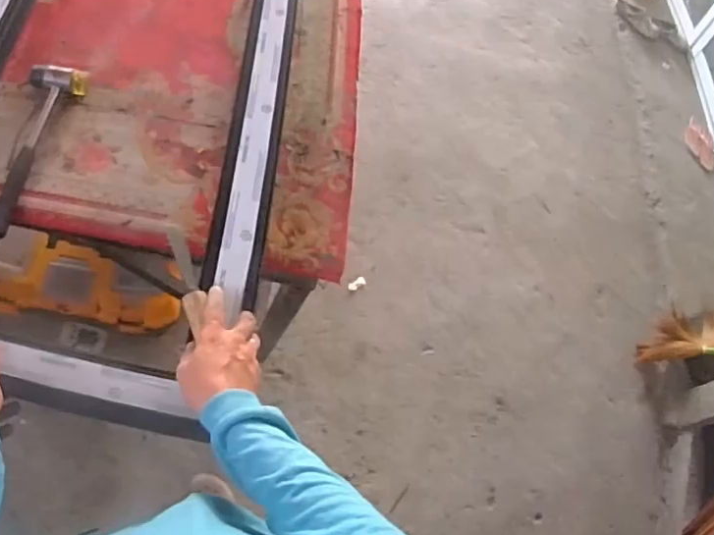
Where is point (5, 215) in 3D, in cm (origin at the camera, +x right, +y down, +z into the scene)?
(-45.2, -6.9, 68.6)

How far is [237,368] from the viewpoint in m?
0.618

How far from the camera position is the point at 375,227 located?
66.00 inches

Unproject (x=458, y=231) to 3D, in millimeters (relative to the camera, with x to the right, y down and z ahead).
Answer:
(305, -101, 1768)

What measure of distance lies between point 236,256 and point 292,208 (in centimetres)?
13.2

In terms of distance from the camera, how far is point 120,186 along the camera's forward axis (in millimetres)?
767

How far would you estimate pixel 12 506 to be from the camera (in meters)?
1.126

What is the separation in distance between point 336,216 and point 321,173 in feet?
0.227

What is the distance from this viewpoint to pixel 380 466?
144.9cm

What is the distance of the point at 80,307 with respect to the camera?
1197mm

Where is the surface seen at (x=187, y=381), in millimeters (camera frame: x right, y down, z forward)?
(-173, 121, 603)

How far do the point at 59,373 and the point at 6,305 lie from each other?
74.3 cm

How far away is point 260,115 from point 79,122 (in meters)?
0.264

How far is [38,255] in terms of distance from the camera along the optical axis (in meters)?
1.150

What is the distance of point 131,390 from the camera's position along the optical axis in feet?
2.102

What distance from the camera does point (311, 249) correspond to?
2.658ft
